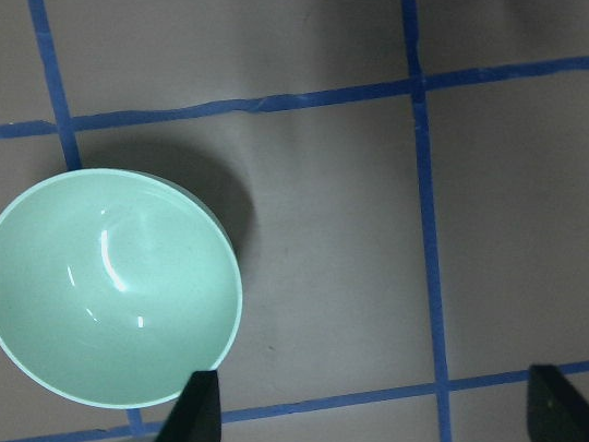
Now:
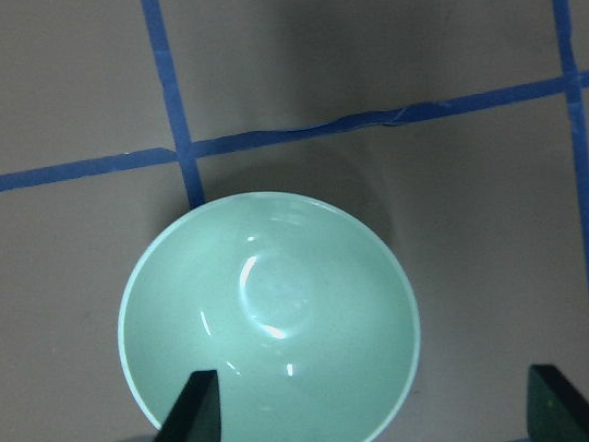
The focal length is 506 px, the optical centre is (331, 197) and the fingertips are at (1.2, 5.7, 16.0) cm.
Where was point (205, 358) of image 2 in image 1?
[68, 305]
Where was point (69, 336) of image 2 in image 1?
out of view
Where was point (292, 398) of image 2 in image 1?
[140, 345]
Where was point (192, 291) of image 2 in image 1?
[59, 248]
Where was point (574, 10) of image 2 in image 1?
[421, 20]
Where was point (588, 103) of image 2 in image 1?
[431, 104]
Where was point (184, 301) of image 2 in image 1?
[52, 256]
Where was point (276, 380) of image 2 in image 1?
[128, 329]
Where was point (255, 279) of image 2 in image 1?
[116, 243]
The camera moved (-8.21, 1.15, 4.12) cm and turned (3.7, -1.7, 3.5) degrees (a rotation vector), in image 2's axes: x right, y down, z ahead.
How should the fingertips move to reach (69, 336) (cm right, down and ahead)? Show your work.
Match in image 1: out of view, so can't triangulate
Estimated depth ≈ 31.7 cm
Right of the camera = (x - centre x) · depth / focal length = (69 - 331) · 31.7 / 506 = -16.4 cm
Down from the camera = (y - centre y) · depth / focal length = (336 - 197) · 31.7 / 506 = 8.7 cm
Offset = (right, down, depth) - fingertips = (-16.4, 8.7, 31.7) - (1.2, 5.7, 16.0) = (-17.6, 3.0, 15.7) cm
Between the fingers? no
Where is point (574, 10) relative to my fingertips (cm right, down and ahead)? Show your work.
Match in image 1: (421, 20)
Lens distortion: small
With the camera's turn undone = (421, 20) rotated by (-3.7, 1.7, -3.5) degrees = (425, 50)
Parallax in x = 425 - 574 = -149 px
Pixels from centre = 425 - 331 = 94 px
Depth = (focal length · move right - pixels from centre · move ahead) / parallax = (506 · (-8.21) - 94 · 4.12) / (-149) = (-4154.26 - 387.28) / (-149) = -4541.54 / (-149) = 30.5 cm
Right of the camera = (x - centre x) · depth / focal length = (574 - 331) · 30.5 / 506 = 14.6 cm
Down from the camera = (y - centre y) · depth / focal length = (10 - 197) · 30.5 / 506 = -11.3 cm
Offset = (right, down, depth) - fingertips = (14.6, -11.3, 30.5) - (1.2, 5.7, 16.0) = (13.4, -17.0, 14.5) cm
Between the fingers? no
